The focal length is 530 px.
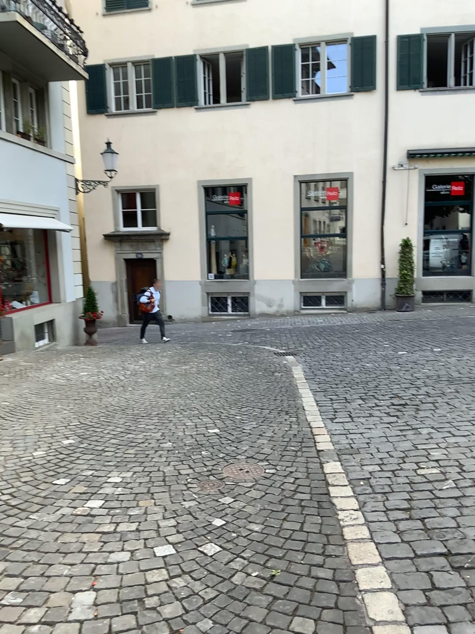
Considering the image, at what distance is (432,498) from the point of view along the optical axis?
3.16m

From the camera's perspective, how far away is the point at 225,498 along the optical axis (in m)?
3.28

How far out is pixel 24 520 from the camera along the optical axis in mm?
3039

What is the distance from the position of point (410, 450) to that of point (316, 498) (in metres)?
1.08

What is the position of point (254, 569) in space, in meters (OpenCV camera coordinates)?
(0.08, 1.20, 2.48)

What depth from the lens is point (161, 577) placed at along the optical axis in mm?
2416

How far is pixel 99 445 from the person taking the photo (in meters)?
4.32

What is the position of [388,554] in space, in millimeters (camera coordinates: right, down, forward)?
(730, 1166, 2564)

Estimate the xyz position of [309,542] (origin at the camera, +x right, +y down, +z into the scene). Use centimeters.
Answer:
(37, 118, 273)

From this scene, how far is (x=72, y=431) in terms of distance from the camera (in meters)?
4.74

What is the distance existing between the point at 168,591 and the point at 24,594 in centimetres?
63

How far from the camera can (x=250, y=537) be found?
110 inches

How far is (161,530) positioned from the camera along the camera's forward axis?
9.41 ft

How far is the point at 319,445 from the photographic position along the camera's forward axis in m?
4.20
